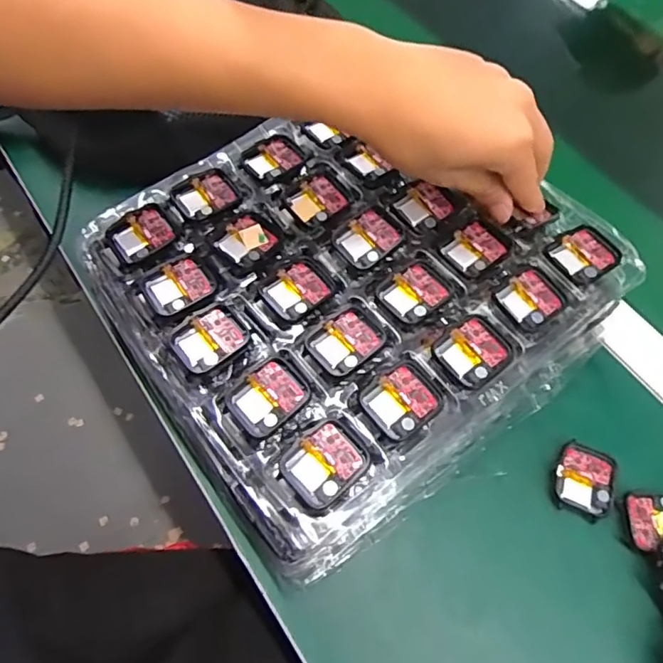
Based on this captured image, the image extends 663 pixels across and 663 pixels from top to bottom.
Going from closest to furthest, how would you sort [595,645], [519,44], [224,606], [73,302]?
[595,645] → [224,606] → [519,44] → [73,302]

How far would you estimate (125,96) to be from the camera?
284mm

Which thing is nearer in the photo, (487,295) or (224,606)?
(487,295)

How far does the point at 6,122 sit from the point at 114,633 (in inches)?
18.21

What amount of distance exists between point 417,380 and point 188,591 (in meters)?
0.303

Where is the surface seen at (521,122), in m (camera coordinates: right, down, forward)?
(0.106, -0.116, 0.303)

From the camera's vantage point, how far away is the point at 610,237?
0.367 m

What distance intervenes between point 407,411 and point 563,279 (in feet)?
0.466

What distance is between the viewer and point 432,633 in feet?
1.078

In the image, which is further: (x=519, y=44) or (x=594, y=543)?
(x=519, y=44)

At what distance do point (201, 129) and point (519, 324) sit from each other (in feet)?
0.989

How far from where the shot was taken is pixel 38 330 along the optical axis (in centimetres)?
119.4

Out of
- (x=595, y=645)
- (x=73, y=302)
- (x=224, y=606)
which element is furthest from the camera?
(x=73, y=302)

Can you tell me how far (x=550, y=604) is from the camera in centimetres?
33.0

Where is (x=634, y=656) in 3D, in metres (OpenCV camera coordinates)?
(0.177, 0.190, 0.319)

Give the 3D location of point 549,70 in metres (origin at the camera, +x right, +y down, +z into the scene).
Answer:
(0.446, -0.533, 1.114)

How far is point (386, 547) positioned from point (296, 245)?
0.207 metres

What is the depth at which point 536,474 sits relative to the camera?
1.185 ft

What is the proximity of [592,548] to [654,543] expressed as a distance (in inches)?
1.45

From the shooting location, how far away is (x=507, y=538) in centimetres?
34.8

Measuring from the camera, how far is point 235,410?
0.313 metres

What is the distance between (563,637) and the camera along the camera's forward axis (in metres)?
0.321
